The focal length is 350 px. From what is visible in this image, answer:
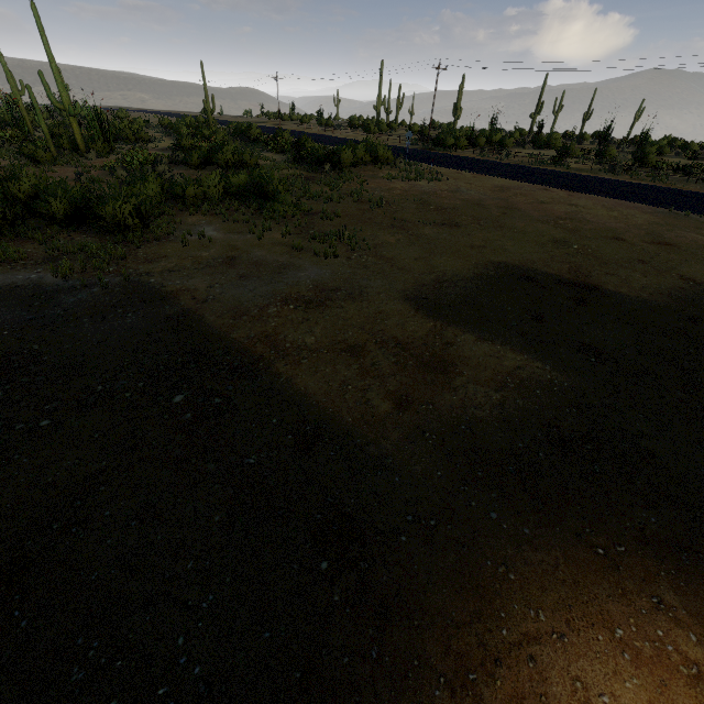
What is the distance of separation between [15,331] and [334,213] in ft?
42.6

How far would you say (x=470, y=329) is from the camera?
862 cm

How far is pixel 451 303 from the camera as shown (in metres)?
9.84

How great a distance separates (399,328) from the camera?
862 centimetres

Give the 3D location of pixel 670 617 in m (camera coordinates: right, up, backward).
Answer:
(3.36, -2.80, -3.71)

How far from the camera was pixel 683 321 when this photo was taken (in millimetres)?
9352

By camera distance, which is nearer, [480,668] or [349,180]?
[480,668]

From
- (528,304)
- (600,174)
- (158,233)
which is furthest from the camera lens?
(600,174)

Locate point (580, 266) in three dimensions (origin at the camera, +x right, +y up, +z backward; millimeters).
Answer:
(8045, 3005, -12406)

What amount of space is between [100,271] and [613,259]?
17.9 m

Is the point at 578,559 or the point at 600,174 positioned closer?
the point at 578,559

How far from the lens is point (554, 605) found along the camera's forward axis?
378cm

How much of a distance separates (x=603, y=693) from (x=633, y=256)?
14.8 m

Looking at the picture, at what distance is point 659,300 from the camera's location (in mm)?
10289

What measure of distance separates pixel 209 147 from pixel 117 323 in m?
28.6

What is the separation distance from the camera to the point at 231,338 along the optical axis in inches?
320

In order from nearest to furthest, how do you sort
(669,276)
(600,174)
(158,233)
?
(669,276), (158,233), (600,174)

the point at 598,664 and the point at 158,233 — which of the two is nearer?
the point at 598,664

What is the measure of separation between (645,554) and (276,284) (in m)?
9.78

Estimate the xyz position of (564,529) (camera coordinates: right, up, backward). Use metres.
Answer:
(2.76, -2.31, -4.57)

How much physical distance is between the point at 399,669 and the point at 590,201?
24.8 meters

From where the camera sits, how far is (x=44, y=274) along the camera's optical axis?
1093cm

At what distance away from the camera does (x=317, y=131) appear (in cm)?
6303
